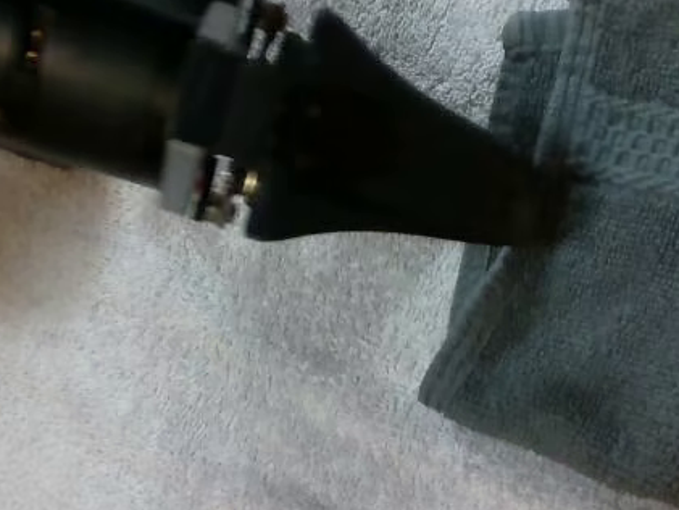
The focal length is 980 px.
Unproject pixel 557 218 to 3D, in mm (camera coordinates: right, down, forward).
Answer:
(66, -11, 294)

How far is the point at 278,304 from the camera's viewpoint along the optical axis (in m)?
0.36

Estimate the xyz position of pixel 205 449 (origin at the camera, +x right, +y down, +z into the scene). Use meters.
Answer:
(-0.050, 0.073, 0.369)

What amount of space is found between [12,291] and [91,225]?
0.177 feet

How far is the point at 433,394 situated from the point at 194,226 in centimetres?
12.6

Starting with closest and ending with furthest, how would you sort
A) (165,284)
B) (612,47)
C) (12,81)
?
1. (12,81)
2. (612,47)
3. (165,284)

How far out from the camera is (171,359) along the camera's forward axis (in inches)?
15.07

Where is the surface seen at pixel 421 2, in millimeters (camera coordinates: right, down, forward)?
(28, -84, 334)

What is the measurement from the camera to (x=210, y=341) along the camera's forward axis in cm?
37.3

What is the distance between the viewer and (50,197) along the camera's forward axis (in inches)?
16.94

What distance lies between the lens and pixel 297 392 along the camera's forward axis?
34.8cm

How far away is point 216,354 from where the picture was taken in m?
0.37

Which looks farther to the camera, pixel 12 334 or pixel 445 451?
pixel 12 334

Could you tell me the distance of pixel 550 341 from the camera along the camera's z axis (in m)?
0.29

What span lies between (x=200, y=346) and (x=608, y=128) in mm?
173

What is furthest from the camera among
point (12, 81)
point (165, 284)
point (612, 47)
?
point (165, 284)

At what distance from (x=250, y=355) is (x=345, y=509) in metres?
0.07

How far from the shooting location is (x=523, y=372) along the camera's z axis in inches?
11.47

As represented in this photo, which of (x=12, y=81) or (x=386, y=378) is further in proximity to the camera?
(x=386, y=378)

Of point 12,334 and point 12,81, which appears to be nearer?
point 12,81

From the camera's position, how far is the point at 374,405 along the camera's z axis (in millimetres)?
330

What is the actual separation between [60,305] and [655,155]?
10.06 inches

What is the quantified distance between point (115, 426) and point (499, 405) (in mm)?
173
